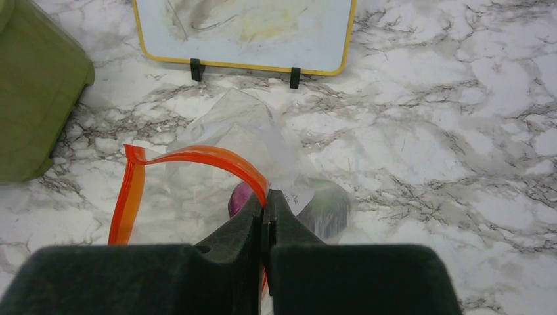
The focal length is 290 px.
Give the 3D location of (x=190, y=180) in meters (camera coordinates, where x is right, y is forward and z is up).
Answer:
(-0.130, 0.409, -0.031)

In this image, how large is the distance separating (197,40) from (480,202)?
1.482 ft

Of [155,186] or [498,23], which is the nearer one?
[155,186]

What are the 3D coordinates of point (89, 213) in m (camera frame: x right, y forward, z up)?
(-0.274, 0.405, -0.078)

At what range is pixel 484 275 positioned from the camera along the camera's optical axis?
0.366 metres

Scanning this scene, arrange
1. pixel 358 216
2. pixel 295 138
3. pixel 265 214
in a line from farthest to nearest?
pixel 295 138, pixel 358 216, pixel 265 214

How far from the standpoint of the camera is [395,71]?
0.428 meters

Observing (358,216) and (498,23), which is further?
(498,23)

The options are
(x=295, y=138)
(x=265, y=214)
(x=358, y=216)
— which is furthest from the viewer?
(x=295, y=138)

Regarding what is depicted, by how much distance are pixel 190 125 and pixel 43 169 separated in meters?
0.223

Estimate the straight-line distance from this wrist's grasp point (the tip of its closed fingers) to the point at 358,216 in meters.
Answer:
0.272

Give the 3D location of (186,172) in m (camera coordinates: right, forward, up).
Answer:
(-0.136, 0.412, -0.019)

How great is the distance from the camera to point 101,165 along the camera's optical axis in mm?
419

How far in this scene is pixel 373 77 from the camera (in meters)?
0.428

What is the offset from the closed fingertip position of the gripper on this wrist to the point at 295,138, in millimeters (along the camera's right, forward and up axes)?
(28, 265, 49)

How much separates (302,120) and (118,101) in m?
0.286

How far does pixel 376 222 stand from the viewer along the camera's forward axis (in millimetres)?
386

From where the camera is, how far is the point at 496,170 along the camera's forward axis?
0.392 meters

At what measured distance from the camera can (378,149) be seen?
0.406m

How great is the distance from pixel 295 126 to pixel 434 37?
0.855ft

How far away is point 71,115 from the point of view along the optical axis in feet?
1.433

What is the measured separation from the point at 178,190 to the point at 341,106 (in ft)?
0.871

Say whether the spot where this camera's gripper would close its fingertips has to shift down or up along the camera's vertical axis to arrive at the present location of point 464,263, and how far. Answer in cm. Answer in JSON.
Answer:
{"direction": "down", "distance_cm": 11.9}

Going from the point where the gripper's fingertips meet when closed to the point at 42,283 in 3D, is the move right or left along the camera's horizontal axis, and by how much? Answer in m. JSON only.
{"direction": "left", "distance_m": 0.019}

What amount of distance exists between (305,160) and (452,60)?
0.894 feet

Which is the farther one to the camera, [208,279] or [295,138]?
[295,138]

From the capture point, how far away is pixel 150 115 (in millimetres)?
431
